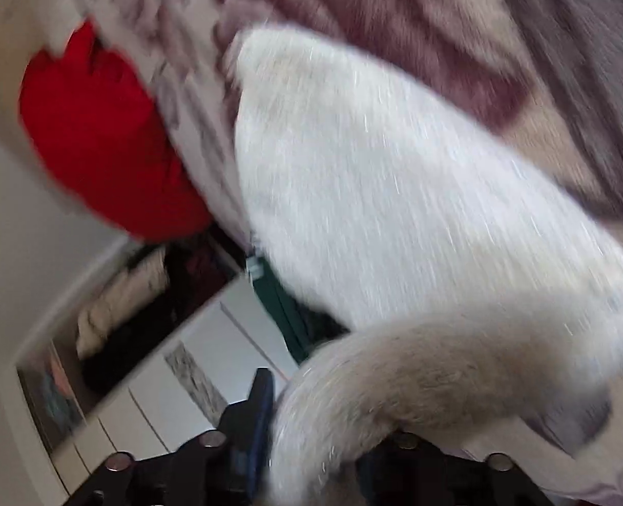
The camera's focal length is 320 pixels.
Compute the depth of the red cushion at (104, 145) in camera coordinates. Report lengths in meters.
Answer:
0.762
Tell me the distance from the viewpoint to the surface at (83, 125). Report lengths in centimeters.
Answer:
72.3
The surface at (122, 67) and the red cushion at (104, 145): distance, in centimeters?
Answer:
24.1
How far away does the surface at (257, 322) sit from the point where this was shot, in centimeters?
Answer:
148.7
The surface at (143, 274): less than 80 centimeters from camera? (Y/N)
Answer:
N
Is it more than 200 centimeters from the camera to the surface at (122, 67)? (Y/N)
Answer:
N
